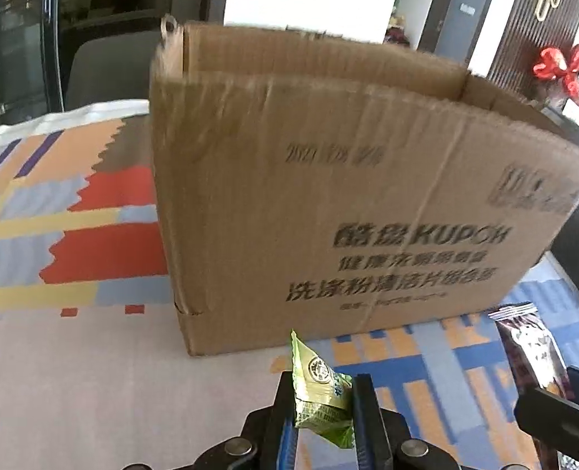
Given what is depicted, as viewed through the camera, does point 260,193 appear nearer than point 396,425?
No

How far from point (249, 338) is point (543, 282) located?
291mm

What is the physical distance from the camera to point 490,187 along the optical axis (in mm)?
132

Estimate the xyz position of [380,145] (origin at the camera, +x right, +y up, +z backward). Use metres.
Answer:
(0.030, 0.031, -0.109)

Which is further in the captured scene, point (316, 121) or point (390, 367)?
point (390, 367)

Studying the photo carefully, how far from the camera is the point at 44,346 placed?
17.0 centimetres

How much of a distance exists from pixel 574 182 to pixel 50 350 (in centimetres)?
32.5

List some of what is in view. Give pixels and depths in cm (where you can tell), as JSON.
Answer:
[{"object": "green snack", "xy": [321, 397], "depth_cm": 10.1}, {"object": "tabletop", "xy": [23, 392]}, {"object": "cardboard box", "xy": [356, 186], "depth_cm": 12.0}]

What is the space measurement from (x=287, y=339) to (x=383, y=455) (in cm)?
12.2

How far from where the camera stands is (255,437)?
3.11 inches

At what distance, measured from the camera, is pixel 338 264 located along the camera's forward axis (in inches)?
5.84

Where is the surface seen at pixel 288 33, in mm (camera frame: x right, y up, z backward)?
(-5, 137, -201)

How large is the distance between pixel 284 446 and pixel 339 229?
0.275 ft

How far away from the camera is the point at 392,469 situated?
6.2 cm

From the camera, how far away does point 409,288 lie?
6.92 inches

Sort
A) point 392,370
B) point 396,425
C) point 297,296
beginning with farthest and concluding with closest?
point 392,370 > point 297,296 > point 396,425

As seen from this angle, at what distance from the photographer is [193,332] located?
0.160m

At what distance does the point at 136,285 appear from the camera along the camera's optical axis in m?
0.217
